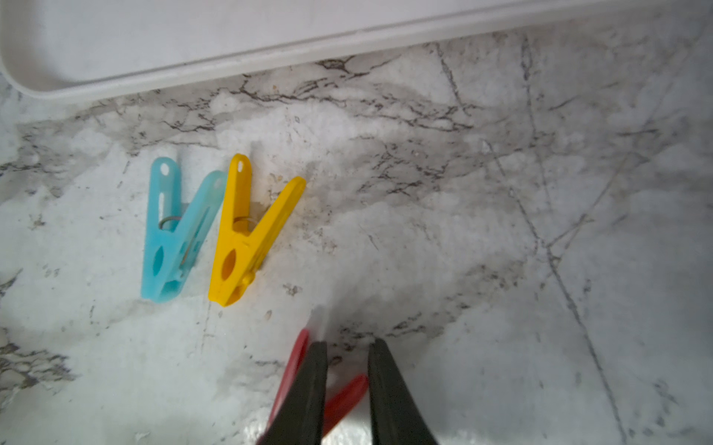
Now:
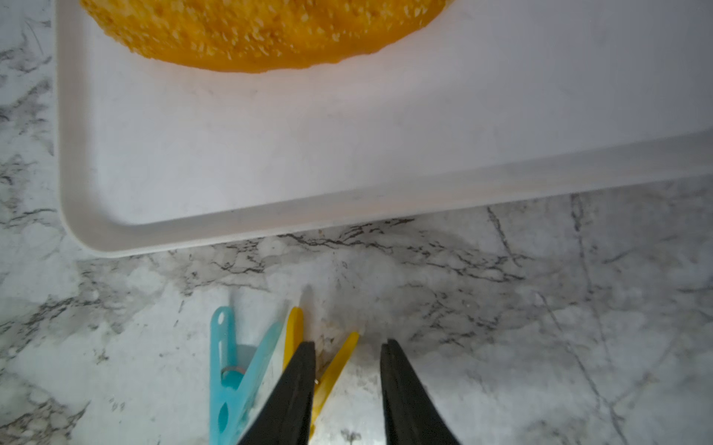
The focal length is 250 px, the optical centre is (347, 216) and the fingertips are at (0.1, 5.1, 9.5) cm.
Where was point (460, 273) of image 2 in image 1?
[411, 124]
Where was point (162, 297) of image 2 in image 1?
[107, 158]
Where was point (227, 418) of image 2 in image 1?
[162, 262]
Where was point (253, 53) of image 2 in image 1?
out of view
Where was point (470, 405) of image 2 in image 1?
[413, 252]
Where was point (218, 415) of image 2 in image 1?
[153, 259]
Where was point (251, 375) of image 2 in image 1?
[190, 219]
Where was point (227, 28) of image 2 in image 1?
out of view
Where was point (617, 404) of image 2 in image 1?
[554, 244]
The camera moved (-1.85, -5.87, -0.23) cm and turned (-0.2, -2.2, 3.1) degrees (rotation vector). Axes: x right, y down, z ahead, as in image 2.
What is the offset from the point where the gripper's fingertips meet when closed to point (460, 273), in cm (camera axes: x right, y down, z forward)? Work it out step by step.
In image 1: (411, 124)
Lens distortion: small
With the camera's turn undone = (411, 124) rotated by (0.2, 2.2, -3.1) degrees = (416, 118)
Disparity in y = 118 - 273 = -155 px
Pixels from centre = 118 - 216 = -98 px
Depth = (focal length * move down - pixels from centre * move ahead) / disparity = (250 * (-5.87) - (-98) * (-0.23)) / (-155) = (-1467.5 - 22.54) / (-155) = -1490.04 / (-155) = 9.6 cm
Right of the camera: about 4.4 cm
Down from the camera: about 2.0 cm
Offset = (right, down, depth) - fingertips = (4.4, 2.0, 9.6) - (0.1, 5.1, 9.5) = (4.3, -3.1, 0.1) cm
Between the fingers? no
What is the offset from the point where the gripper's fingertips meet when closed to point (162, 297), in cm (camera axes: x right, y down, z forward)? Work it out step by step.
In image 1: (107, 158)
Lens distortion: small
With the camera's turn undone = (107, 158) rotated by (0.2, 2.2, -3.1) degrees = (122, 171)
Disparity in y = 171 - 297 = -126 px
Pixels from centre = 171 - 216 = -45 px
Depth = (focal length * move down - pixels from centre * move ahead) / disparity = (250 * (-5.87) - (-45) * (-0.23)) / (-126) = (-1467.5 - 10.35) / (-126) = -1477.85 / (-126) = 11.7 cm
Right of the camera: about -8.7 cm
Down from the camera: about 3.6 cm
Offset = (right, down, depth) - fingertips = (-8.7, 3.6, 11.7) - (0.1, 5.1, 9.5) = (-8.8, -1.5, 2.2) cm
Between the fingers? no
